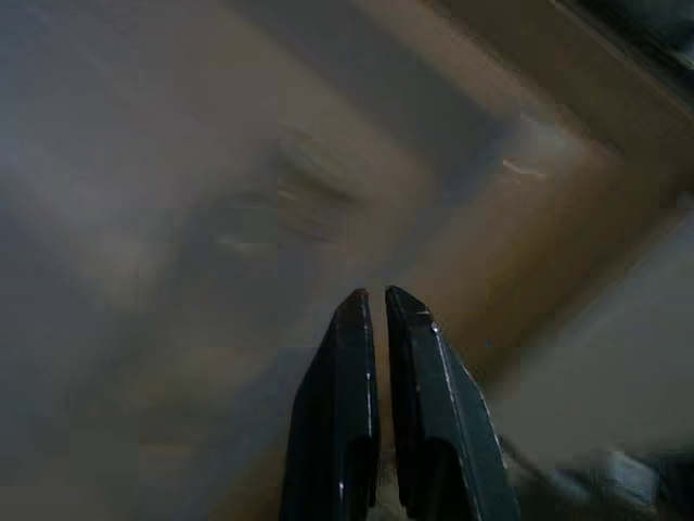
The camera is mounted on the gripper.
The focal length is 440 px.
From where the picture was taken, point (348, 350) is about 8 cm away.
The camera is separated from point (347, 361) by 8 cm.
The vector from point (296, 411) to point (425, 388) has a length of 2 cm.
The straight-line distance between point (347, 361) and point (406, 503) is 3 cm.
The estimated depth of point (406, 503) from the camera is 7 cm.
